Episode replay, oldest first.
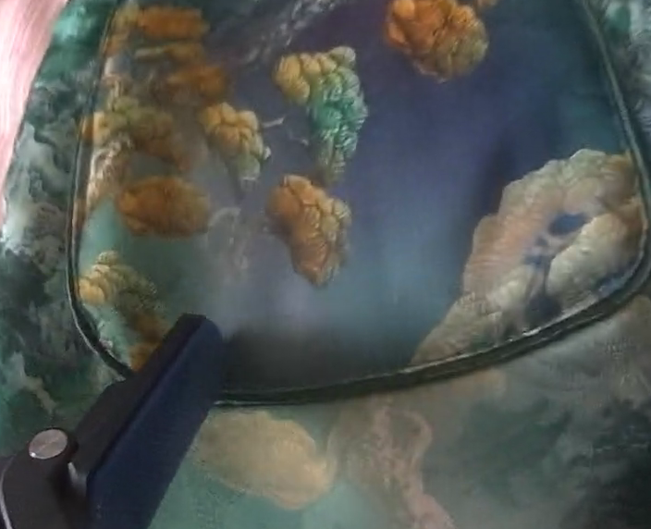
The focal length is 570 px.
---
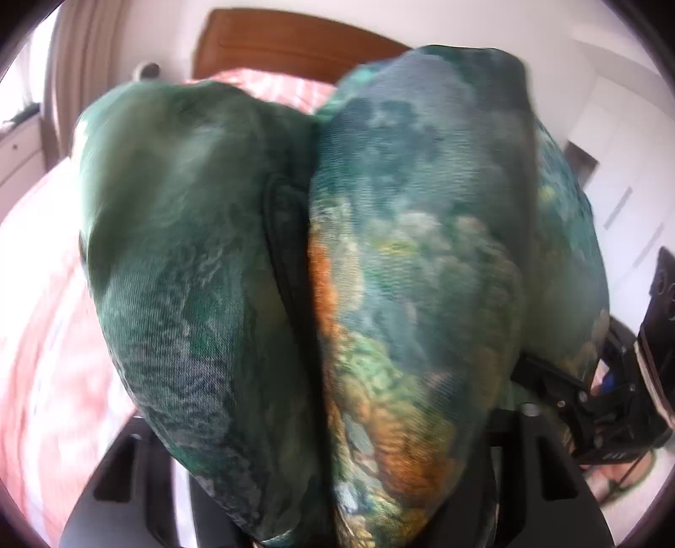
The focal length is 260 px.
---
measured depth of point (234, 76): 38.8 inches
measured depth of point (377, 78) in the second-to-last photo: 5.1 inches
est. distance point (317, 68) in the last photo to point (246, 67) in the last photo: 16.0 inches
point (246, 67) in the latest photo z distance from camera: 40.6 inches
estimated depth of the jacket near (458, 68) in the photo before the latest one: 4.9 inches
